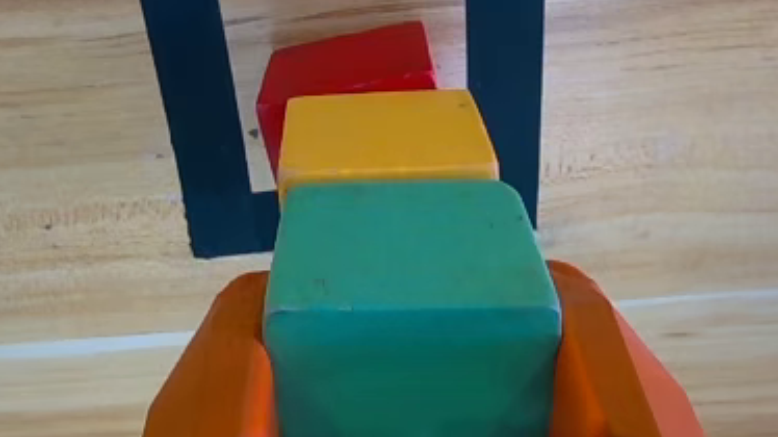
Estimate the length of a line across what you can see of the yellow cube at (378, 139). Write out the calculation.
Actual size ≈ 3.8 cm
Edges: (282, 151), (485, 127)
Size in the image = √((485 - 282)² + (151 - 127)²) = 204 px
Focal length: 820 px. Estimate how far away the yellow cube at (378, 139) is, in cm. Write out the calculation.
Depth = focal length · actual size / size in the image = 820 · 3.8 / 204 = 15.3 cm
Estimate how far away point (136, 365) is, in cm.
26.7
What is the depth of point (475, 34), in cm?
21.1
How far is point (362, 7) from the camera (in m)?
0.208
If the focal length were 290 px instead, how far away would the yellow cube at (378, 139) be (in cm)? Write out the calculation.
Depth = focal length · actual size / size in the image = 290 · 3.8 / 204 = 5.4 cm
